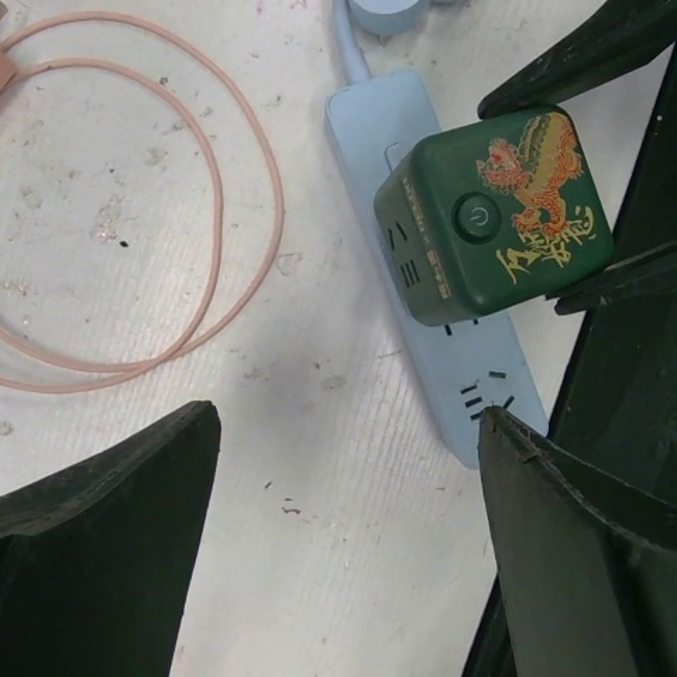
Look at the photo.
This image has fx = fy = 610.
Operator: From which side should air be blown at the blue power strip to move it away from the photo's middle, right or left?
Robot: left
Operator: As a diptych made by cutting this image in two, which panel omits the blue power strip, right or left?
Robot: left
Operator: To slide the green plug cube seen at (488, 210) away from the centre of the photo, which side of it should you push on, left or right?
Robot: left
